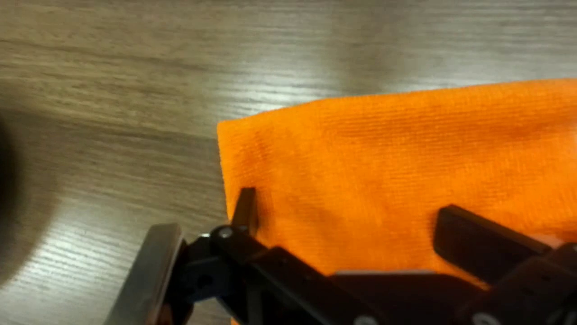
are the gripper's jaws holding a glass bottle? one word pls No
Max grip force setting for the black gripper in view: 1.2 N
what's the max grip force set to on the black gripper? The black gripper's max grip force is set to 1.2 N.
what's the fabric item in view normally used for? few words wiping or drying things
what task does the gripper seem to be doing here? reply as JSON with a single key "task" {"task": "manipulating an orange cloth on a wood-grain surface"}
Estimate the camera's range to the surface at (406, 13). approximately 167 mm
